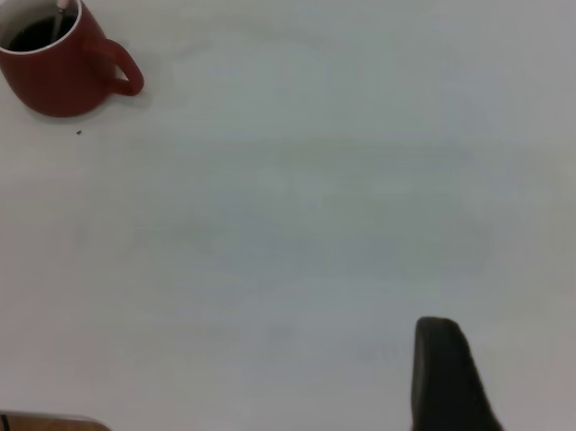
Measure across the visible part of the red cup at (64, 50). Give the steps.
Physical size ≈ 9.4 cm
Opposite edges: (10, 87), (100, 27)
Size in pixels = √((100 - 10)² + (87 - 27)²) = 108 px
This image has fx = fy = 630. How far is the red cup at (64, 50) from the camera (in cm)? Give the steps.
Distance = focal length × physical size / size in pixels = 630 × 9.4 / 108 = 54.8 cm
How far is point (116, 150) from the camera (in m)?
0.56
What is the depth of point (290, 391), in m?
0.46
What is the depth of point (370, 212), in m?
0.53
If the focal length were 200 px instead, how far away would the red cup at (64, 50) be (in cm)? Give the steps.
Distance = focal length × physical size / size in pixels = 200 × 9.4 / 108 = 17.4 cm
